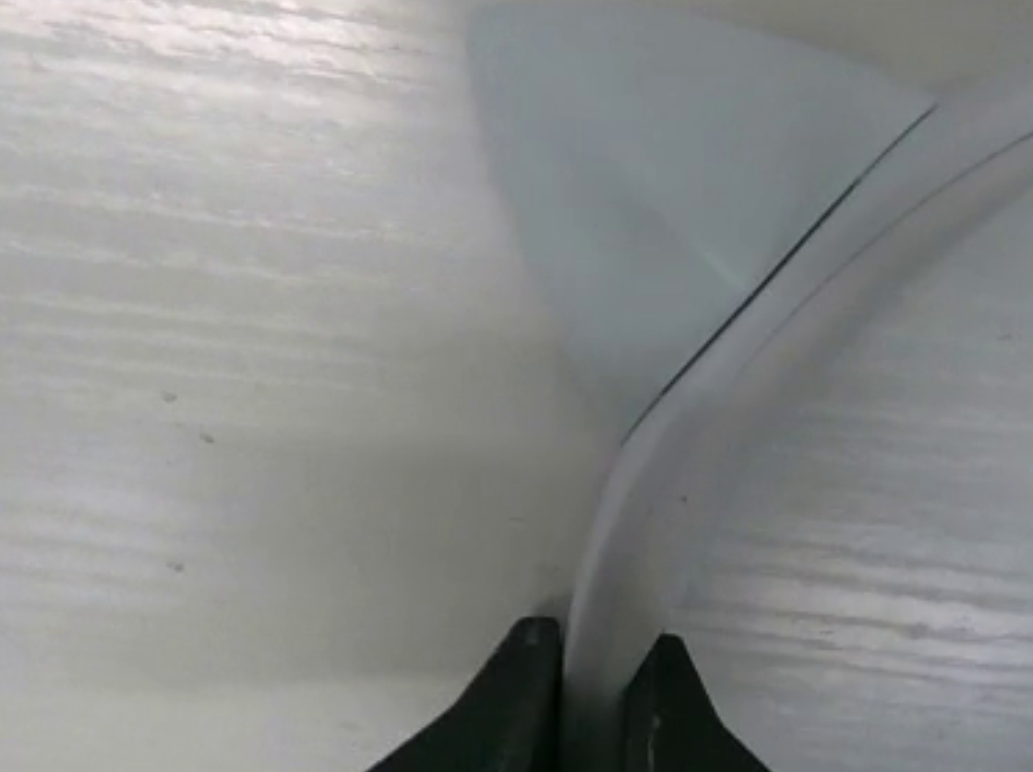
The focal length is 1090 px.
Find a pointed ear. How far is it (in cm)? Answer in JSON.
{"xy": [671, 145], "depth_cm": 12.9}
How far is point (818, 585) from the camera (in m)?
0.15
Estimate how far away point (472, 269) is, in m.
0.13
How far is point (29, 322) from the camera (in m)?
0.13
